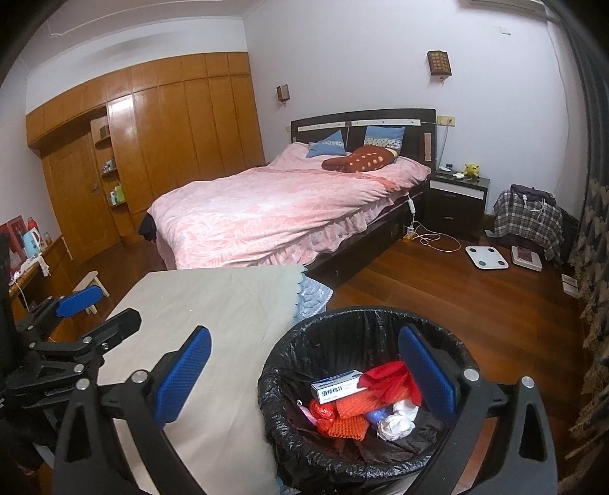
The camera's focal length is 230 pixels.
> camera to the point at 293,136 distance pls
Answer in a sentence.
It's roughly 289 centimetres from the lens.
> Depth difference? the point at 279,109 vs. the point at 139,172. Answer in a sentence.
The point at 279,109 is farther by 53 centimetres.
> So how far away from us is the grey-clothed table located at 213,305 in this picture? Answer in a sentence.
Its depth is about 53 centimetres.
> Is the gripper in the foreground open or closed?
The gripper is open, with its jaws spread wide apart.
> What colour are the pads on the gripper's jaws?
Blue
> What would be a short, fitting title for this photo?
Robot gripper over a bedroom bin
> how much farther is the point at 123,174 compared to the round black-lined bin located at 381,318
Answer in a sentence.
It's 180 centimetres deeper.
